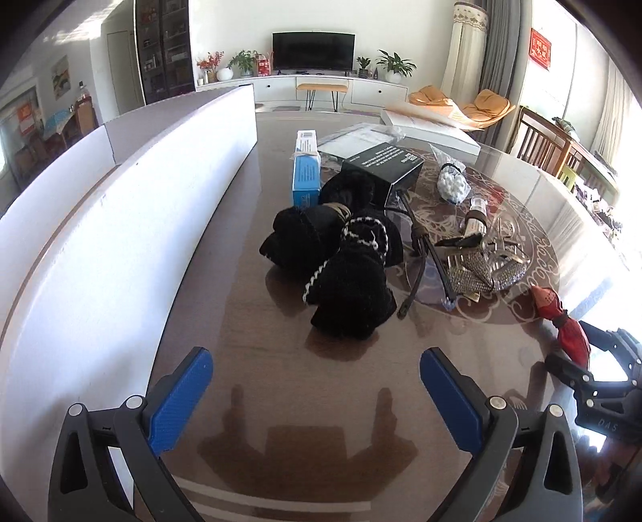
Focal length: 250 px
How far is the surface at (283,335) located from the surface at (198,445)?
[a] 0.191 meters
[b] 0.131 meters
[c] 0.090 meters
c
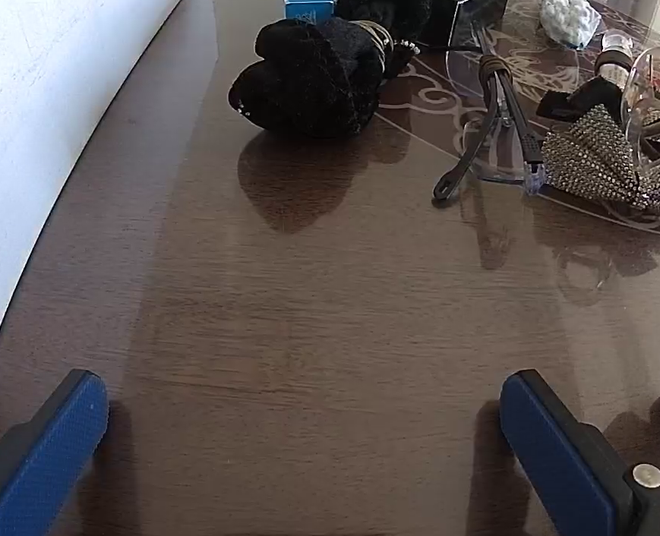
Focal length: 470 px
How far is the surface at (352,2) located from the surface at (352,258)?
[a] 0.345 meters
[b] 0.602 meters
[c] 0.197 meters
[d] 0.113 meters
d
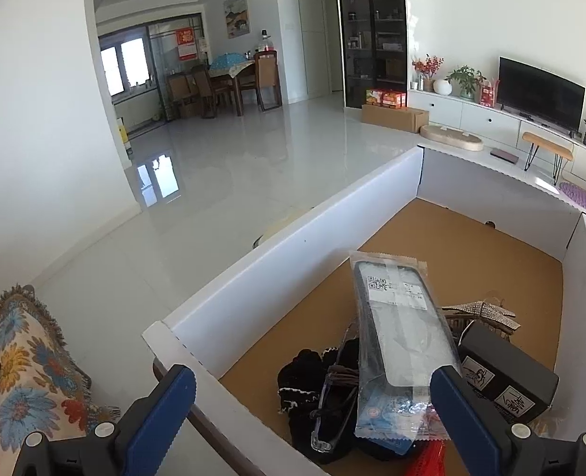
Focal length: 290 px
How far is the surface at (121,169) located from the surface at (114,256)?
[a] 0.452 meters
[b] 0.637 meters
b
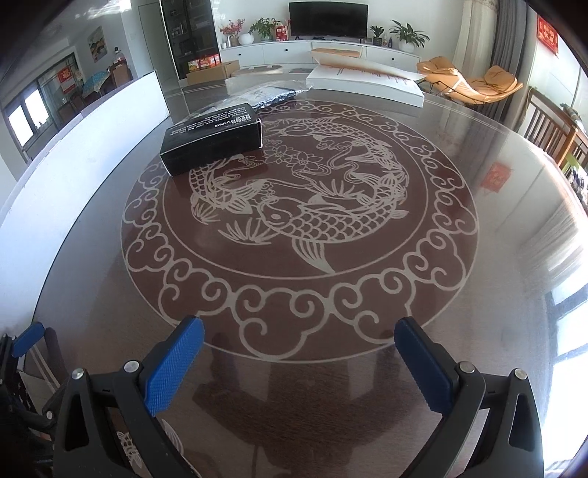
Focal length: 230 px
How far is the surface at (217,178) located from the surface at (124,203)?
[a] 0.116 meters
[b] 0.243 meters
a
